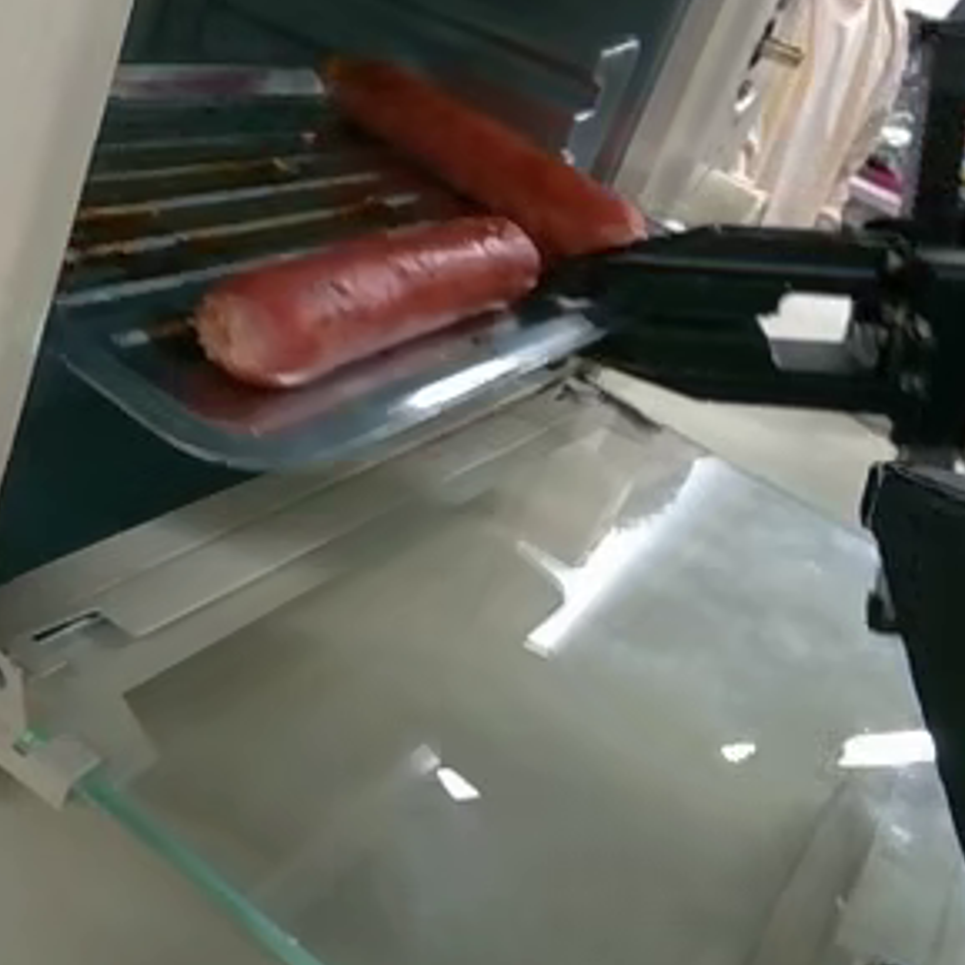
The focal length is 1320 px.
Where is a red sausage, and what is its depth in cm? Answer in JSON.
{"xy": [308, 315], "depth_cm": 22.0}
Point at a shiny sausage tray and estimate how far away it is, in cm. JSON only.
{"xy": [225, 171], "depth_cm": 31.7}
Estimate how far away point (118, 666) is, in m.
0.202
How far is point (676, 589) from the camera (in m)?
0.366
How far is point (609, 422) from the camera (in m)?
0.456
